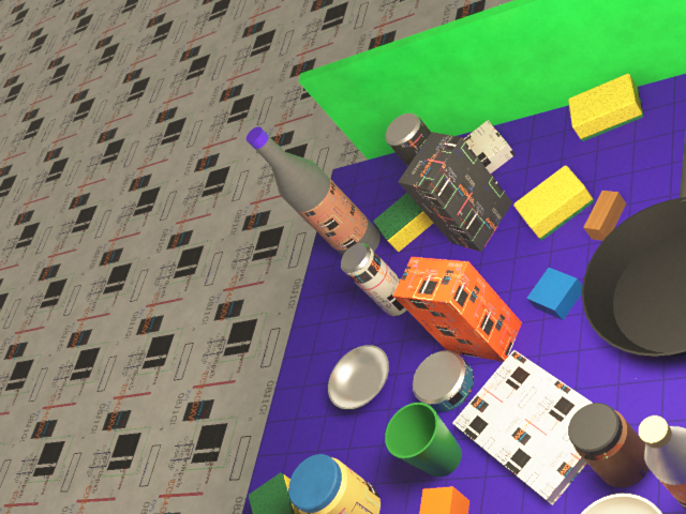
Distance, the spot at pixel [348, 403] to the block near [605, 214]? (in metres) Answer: roughly 0.47 m
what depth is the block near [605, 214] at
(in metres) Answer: roughly 1.47 m
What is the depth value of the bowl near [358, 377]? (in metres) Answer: roughly 1.60 m
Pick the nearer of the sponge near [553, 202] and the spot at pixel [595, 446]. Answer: the spot at pixel [595, 446]
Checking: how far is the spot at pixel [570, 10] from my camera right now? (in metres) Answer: roughly 1.66 m
